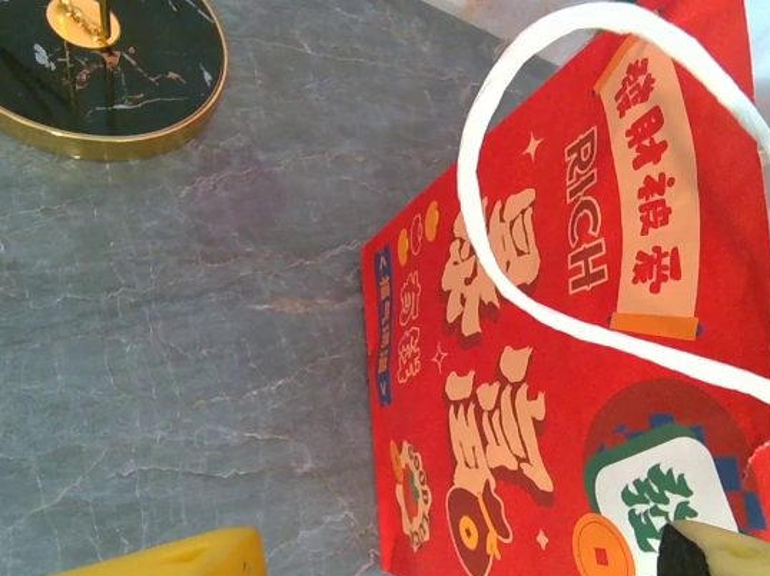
[request] After giving the photo a quarter turn to the left, is the gripper above or below the white handle located at [762, 389]?
A: above
B: below
[reply] B
[request] Panning which way, left or right, would bring the white handle located at [762, 389] through the centre of the view before it exits?
A: right
B: left
[reply] A
[request] Suppose a toy car drives from the red bag located at [538, 453] straight to the photo's left side. Does it have to cross the middle of the photo?
A: no
B: yes
[reply] B
